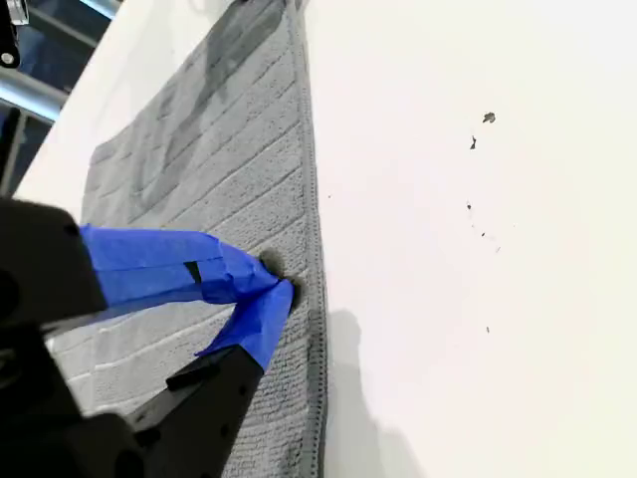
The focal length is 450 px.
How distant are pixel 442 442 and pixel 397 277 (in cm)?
4.8

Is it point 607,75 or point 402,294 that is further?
point 402,294

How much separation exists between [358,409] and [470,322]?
0.044 metres

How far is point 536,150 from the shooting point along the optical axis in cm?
12.1

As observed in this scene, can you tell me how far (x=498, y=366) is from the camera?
112mm

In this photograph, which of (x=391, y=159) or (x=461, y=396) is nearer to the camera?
(x=461, y=396)

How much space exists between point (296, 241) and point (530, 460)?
0.349 ft

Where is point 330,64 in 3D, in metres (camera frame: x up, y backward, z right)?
(0.079, -0.206, 0.004)

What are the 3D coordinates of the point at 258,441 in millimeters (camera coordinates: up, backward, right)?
(-69, -154, -22)

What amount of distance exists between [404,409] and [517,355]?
0.035 meters

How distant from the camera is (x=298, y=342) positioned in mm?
161

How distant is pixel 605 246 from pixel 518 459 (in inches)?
2.06

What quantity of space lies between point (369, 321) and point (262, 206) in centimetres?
7.8

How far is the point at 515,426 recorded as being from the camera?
0.344 ft

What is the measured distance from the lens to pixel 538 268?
0.112 m

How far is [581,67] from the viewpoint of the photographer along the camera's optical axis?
0.390ft

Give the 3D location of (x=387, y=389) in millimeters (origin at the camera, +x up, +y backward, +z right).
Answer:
(-44, -132, 19)

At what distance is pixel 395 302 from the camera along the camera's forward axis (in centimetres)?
13.9

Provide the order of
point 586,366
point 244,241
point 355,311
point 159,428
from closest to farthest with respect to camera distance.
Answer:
1. point 159,428
2. point 586,366
3. point 355,311
4. point 244,241

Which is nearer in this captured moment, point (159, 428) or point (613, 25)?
point (159, 428)

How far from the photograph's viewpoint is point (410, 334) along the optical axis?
132mm

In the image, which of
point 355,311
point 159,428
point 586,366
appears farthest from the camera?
point 355,311

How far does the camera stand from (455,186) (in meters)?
0.136
